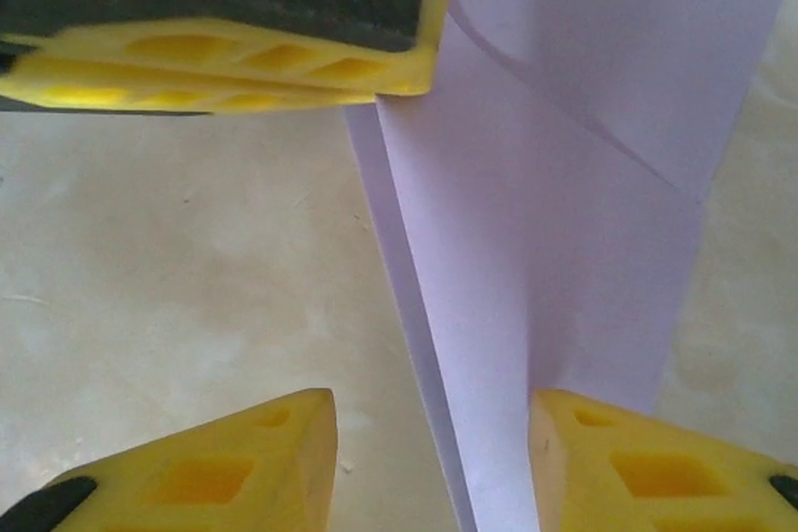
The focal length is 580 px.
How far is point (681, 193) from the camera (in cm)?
13.1
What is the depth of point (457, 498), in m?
0.112
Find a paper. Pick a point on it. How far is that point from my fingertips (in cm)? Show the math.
Where the fingertips would meet: at (434, 418), depth ≈ 9.3 cm
Paper: at (537, 187), depth ≈ 13.2 cm
Ahead = object depth - fingertip depth = 13.2 - 9.3 = 3.9 cm
Right of the fingertips ≈ 2.4 cm
Down from the fingertips ≈ -3.8 cm
Straight-line distance = √(ahead² + right² + down²) = √(3.9² + 2.4² + (-3.8)²) = 6.0 cm
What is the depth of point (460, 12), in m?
0.147
